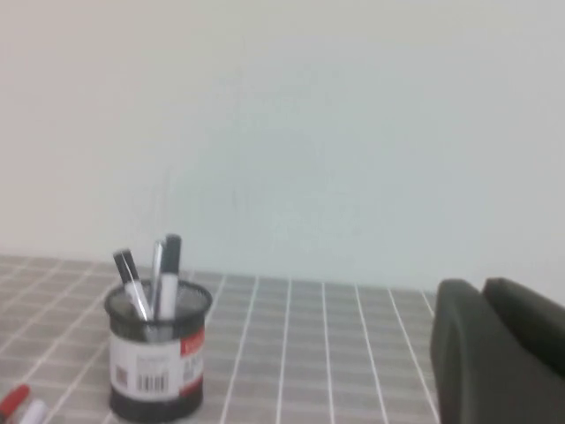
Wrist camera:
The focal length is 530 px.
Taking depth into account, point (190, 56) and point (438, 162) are 14.3 inches apart.
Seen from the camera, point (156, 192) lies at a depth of 30.4 inches.
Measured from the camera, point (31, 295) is 26.1 inches away.
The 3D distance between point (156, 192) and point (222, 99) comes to 6.5 inches.
